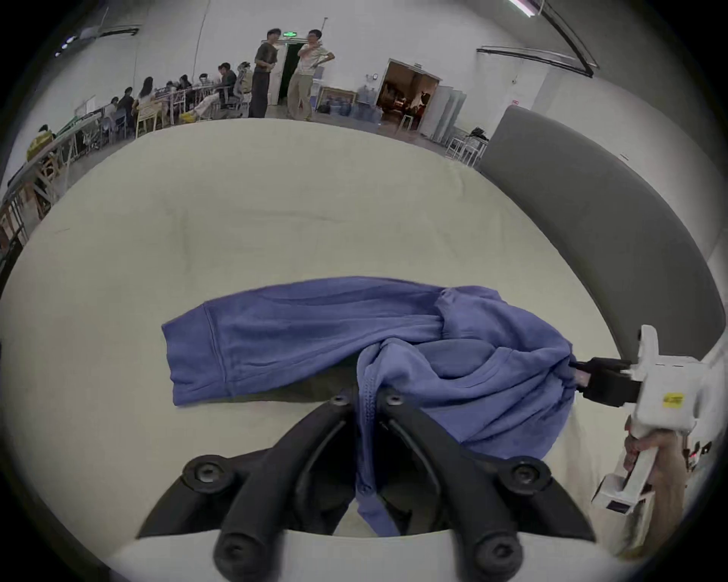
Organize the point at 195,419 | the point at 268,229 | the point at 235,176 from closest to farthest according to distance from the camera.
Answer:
the point at 195,419 → the point at 268,229 → the point at 235,176

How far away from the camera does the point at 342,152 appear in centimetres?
54.9

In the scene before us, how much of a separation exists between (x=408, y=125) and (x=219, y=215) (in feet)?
25.344

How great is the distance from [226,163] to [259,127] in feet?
1.503

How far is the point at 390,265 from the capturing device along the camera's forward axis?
282 millimetres

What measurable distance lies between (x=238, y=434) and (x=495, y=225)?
669mm

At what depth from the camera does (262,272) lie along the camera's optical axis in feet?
0.724

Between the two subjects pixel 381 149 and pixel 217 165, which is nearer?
pixel 217 165

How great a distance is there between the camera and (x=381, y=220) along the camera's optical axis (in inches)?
13.62

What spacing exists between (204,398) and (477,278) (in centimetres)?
38.4

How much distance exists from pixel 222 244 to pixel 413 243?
275 mm

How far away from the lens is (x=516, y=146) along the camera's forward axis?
2.508 feet

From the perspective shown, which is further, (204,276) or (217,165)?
(217,165)

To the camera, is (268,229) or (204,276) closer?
(204,276)

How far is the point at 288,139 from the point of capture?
0.556 m

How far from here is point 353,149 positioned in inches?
23.41

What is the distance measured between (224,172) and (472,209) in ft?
2.037

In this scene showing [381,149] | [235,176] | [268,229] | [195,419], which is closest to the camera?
[195,419]

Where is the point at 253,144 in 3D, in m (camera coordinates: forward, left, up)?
(0.473, 0.316, 0.420)

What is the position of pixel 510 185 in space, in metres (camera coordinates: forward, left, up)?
(0.864, -0.753, 0.547)

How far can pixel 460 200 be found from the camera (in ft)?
1.781

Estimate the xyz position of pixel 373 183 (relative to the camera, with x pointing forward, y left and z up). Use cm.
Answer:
(44.1, -2.1, 24.0)

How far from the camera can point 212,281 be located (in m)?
0.195
